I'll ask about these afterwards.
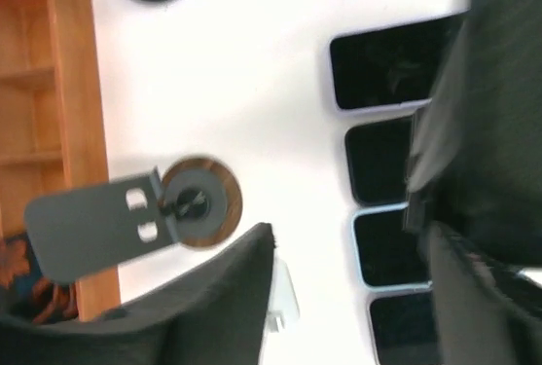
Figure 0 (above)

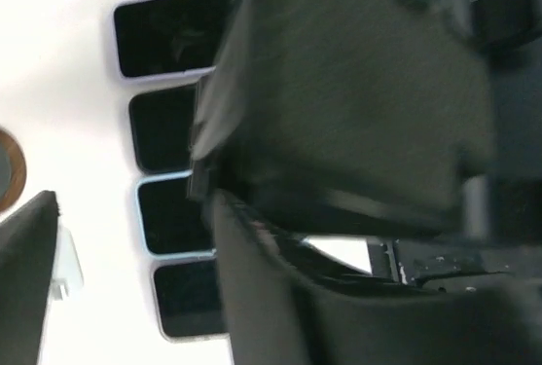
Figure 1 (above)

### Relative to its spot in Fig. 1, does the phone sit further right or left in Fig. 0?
right

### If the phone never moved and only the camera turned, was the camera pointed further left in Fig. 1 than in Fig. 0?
no

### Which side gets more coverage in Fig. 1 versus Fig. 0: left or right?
right

